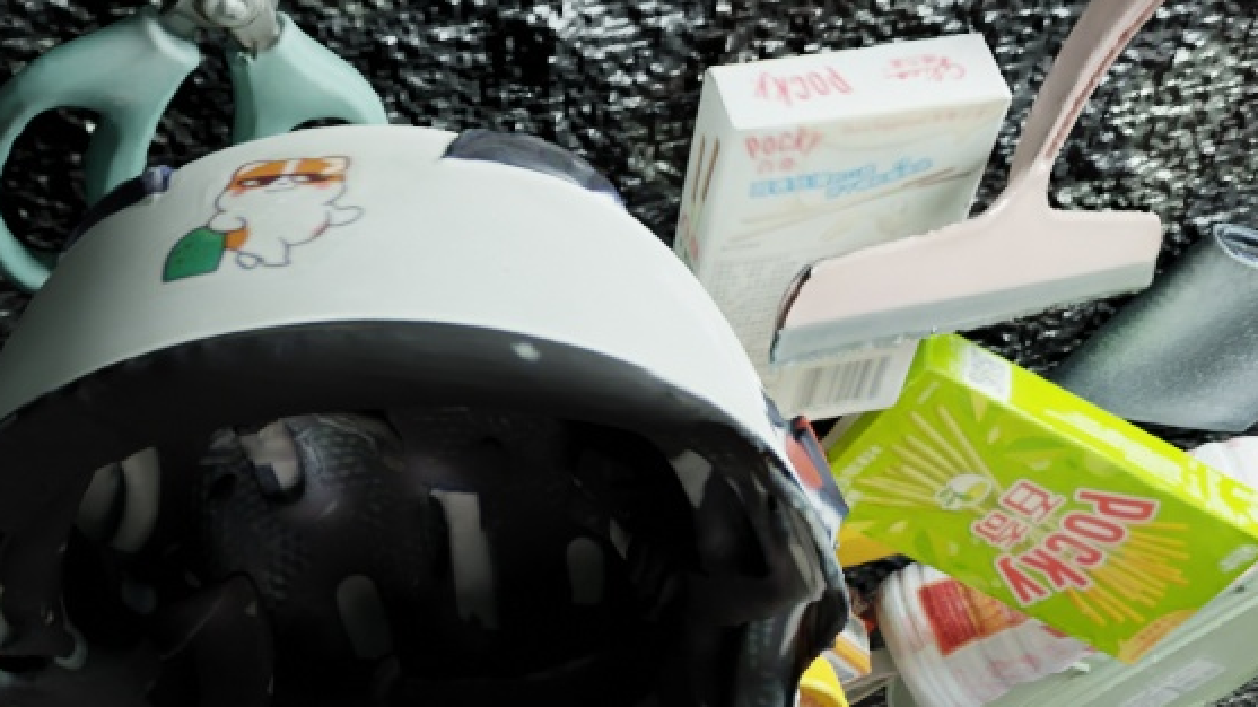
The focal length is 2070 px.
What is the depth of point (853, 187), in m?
0.633
